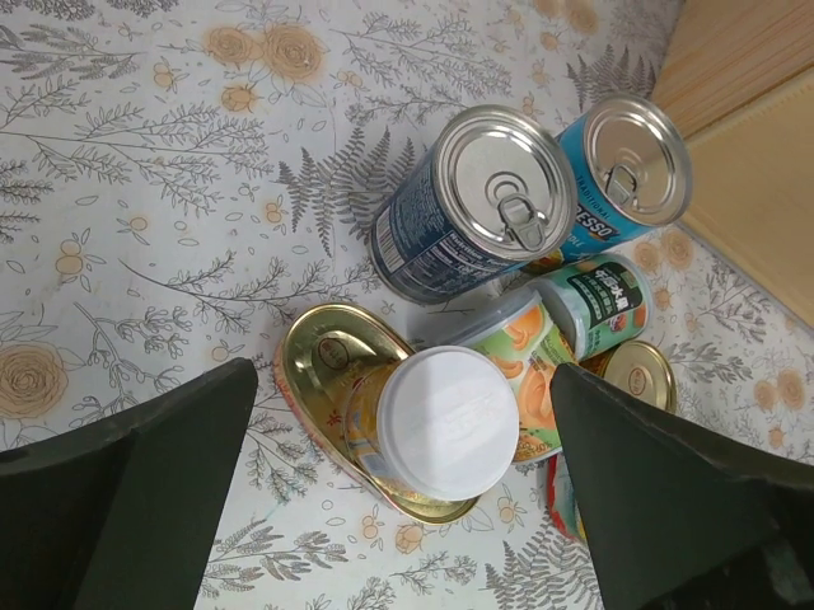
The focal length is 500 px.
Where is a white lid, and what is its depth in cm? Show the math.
Location: (448, 426)
Edges: (448, 346), (448, 500)
Size in the image = 500 - 346 = 154 px
Physical size: about 6.4 cm
Depth = focal length * physical size / size in the image = 500 * 6.4 / 154 = 20.8 cm
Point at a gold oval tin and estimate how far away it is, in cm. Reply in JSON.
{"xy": [337, 342], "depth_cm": 27.4}
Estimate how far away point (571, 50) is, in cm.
44.8
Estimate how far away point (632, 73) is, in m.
0.474
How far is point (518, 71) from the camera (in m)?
0.418
